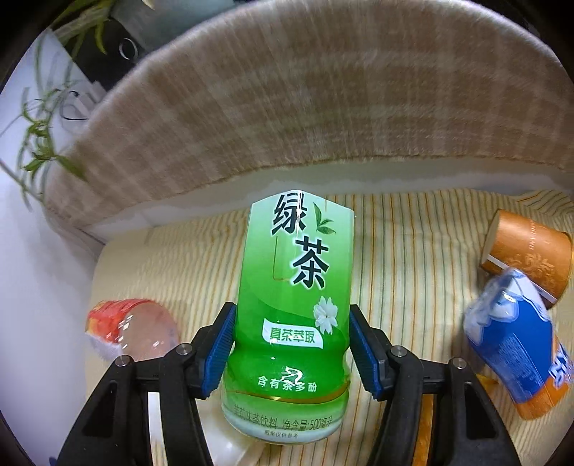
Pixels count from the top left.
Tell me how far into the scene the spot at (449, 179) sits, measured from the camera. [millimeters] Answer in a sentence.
Looking through the camera, the spot at (449, 179) is about 166 mm away.
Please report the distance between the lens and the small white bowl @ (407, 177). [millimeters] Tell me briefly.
This photo doesn't show any small white bowl.
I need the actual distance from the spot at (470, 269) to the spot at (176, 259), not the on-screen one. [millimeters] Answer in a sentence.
The vector from the spot at (470, 269) to the spot at (176, 259) has a length of 324 mm.
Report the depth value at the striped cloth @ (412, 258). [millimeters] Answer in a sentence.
Looking through the camera, the striped cloth @ (412, 258) is about 171 mm away.
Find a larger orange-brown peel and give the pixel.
I don't see any larger orange-brown peel in this image.
